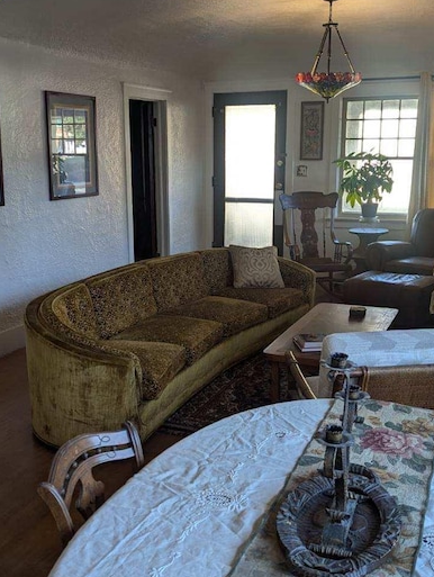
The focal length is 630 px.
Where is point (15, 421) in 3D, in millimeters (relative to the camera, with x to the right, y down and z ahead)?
(-1171, 770, 3629)

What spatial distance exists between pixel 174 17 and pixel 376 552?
4.09 m

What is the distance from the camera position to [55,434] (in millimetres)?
3208

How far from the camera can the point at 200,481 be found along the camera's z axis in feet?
4.96

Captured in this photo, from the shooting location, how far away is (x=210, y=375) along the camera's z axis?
4.12m

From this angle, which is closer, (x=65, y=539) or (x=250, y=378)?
(x=65, y=539)

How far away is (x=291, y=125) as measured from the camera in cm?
753

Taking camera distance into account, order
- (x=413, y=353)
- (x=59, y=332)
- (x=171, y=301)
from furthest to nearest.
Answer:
(x=171, y=301)
(x=59, y=332)
(x=413, y=353)

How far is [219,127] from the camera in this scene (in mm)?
7827

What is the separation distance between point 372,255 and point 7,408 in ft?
12.8

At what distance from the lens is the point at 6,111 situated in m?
4.62

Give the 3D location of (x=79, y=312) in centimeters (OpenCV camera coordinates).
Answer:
(-80, 14, 366)

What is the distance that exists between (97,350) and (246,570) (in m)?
1.95

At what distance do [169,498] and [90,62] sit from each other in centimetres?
489

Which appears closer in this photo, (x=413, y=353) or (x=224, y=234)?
(x=413, y=353)

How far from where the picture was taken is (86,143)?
18.2 ft

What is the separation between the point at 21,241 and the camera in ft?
16.0

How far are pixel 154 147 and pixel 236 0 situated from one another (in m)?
3.21

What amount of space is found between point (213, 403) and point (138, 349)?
26.5 inches

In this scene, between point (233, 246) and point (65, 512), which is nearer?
point (65, 512)

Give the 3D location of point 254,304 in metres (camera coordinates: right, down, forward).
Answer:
(0.28, 0.12, 4.73)

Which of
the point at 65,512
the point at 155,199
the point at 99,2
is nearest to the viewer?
the point at 65,512

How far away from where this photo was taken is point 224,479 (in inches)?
60.0
